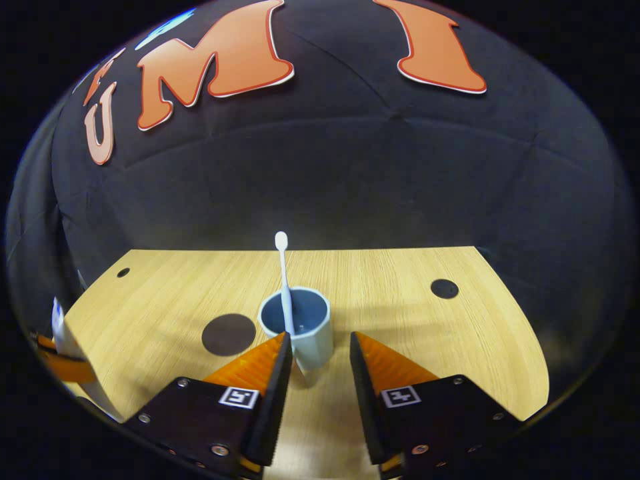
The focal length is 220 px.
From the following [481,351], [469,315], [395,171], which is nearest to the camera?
[481,351]

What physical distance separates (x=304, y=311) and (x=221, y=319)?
0.173 meters

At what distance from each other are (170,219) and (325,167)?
42.5 centimetres

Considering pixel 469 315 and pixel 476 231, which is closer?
pixel 469 315

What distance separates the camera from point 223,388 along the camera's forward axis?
0.065 m

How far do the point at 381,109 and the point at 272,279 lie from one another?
0.390m

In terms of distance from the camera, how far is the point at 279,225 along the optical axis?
43.7 cm

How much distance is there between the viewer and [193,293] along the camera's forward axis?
373mm

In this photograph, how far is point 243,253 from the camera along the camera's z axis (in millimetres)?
492

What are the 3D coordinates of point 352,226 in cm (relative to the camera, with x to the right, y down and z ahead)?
(6.4, -3.1, 41.8)

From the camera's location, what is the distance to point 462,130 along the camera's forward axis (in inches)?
9.97

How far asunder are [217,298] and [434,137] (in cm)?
50.1

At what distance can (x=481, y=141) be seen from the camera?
255 mm

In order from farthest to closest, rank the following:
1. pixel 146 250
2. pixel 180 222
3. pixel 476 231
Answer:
pixel 146 250 → pixel 180 222 → pixel 476 231

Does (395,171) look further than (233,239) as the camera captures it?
No

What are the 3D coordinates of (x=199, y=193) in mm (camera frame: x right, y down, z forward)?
(-259, -117, 398)

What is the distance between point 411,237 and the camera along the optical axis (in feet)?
1.371

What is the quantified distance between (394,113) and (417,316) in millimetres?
353

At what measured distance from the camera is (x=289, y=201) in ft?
1.296

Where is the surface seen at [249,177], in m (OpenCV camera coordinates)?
(-0.131, -0.132, 0.368)

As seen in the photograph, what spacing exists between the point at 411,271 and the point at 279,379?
351 millimetres

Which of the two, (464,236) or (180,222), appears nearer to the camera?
(464,236)

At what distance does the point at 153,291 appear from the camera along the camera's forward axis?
0.383m
